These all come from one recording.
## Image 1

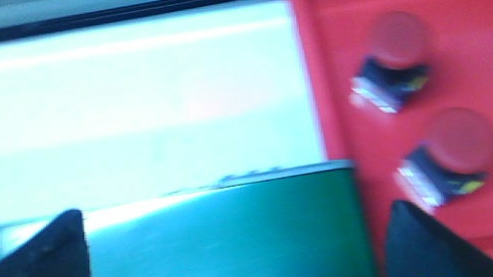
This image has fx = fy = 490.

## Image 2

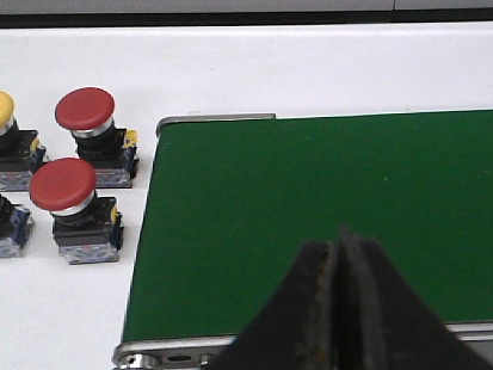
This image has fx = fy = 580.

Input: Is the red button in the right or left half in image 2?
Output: Left.
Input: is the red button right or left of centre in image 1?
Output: Right.
